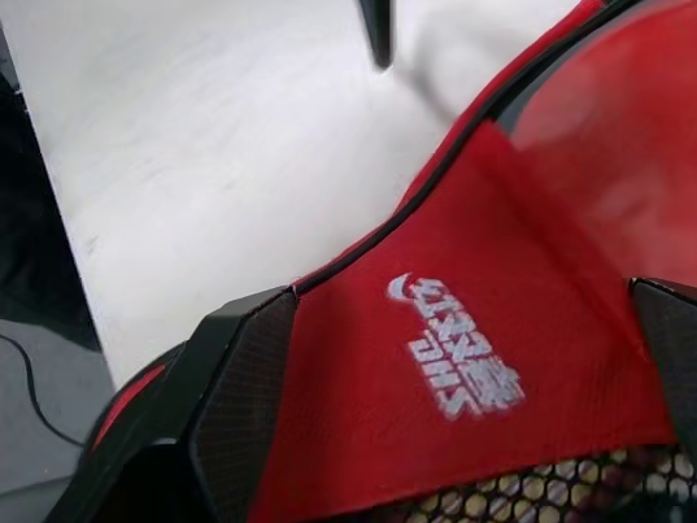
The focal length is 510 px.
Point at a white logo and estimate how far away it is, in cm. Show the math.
Location: (470, 379)
Edge pixels: (420, 278), (489, 410)
Size in the image = √((489 - 420)² + (410 - 278)²) = 149 px
Physical size ≈ 3.0 cm
Distance from the camera = focal length × physical size / size in the image = 510 × 3.0 / 149 = 10.3 cm
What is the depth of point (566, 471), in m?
0.090
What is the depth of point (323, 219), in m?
0.148
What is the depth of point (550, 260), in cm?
10.9
